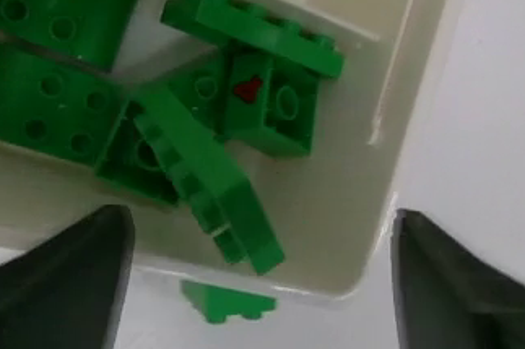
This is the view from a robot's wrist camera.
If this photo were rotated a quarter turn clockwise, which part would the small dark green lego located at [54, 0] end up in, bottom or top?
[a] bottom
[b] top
b
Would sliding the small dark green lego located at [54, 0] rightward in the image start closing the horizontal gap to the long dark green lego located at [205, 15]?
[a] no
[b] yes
b
